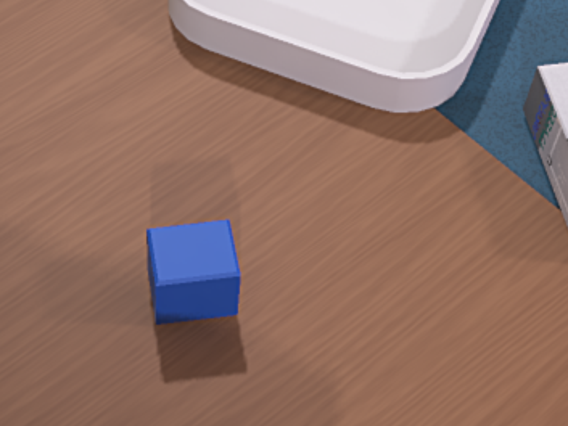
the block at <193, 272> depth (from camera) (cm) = 45.3
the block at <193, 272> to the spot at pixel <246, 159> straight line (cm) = 7.8
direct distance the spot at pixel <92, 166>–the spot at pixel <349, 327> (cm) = 11.8
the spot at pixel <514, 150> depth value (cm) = 53.2
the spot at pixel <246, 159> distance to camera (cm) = 51.7
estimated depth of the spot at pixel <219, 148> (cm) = 52.0
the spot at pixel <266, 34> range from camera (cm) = 52.7
